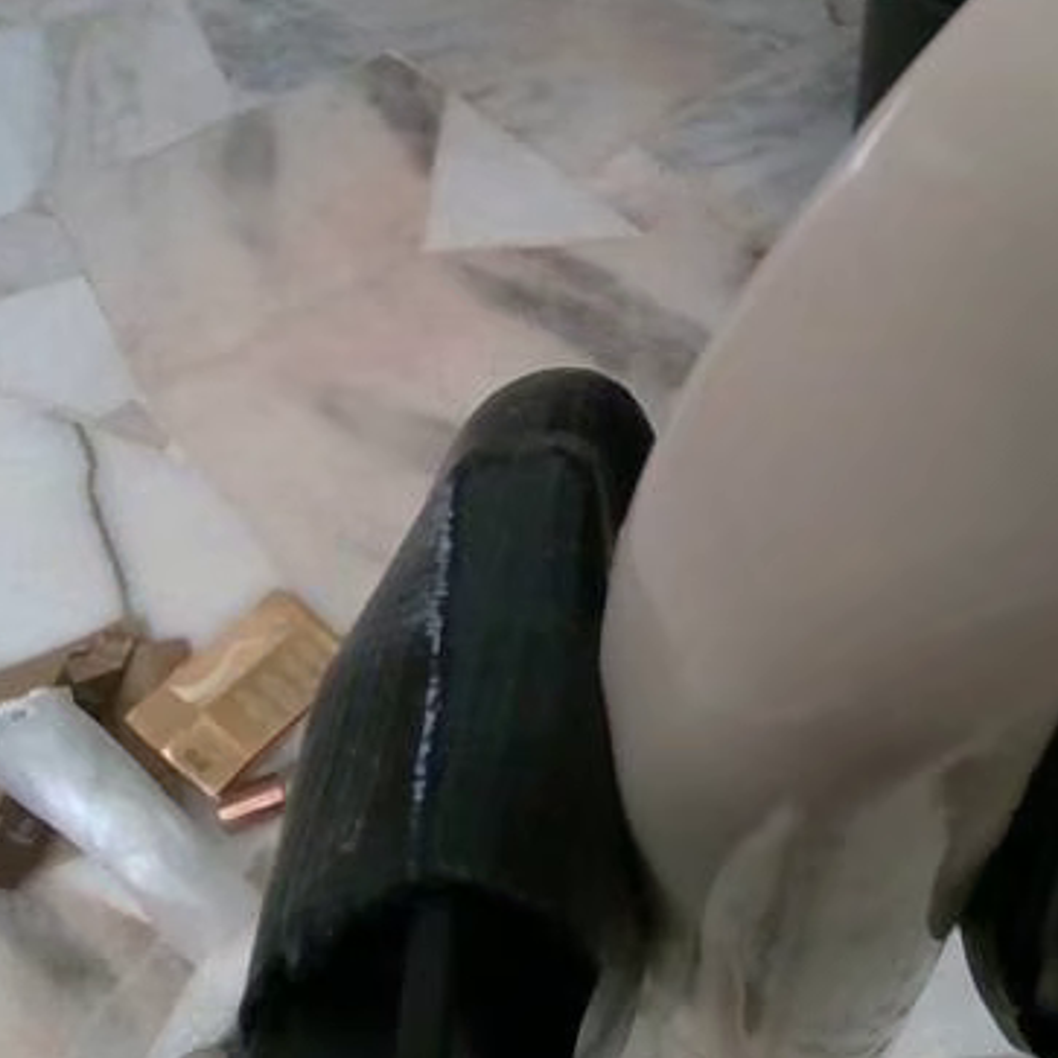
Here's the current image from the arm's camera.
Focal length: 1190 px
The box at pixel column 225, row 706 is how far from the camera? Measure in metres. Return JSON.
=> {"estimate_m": 0.816}
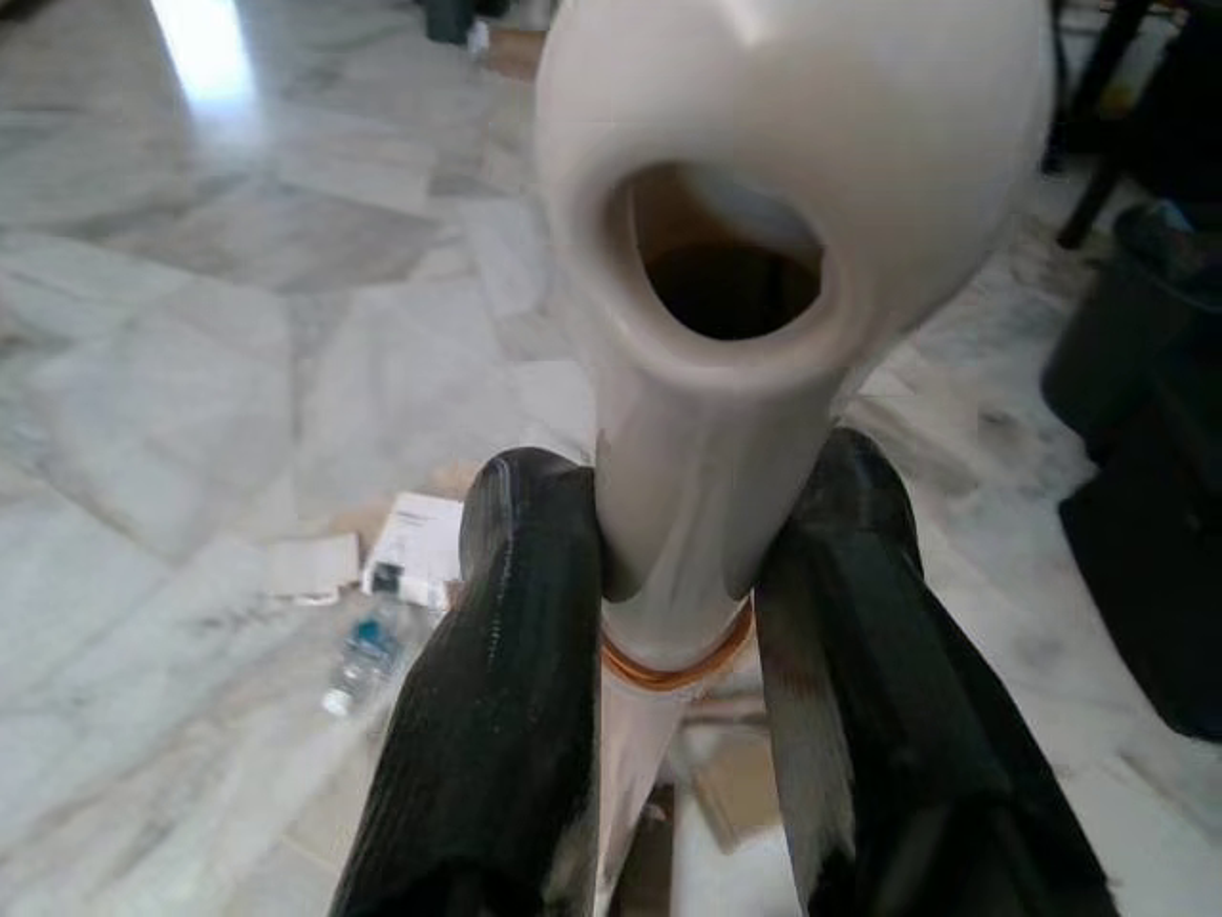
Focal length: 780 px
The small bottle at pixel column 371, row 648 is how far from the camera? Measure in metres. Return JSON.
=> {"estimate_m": 0.818}
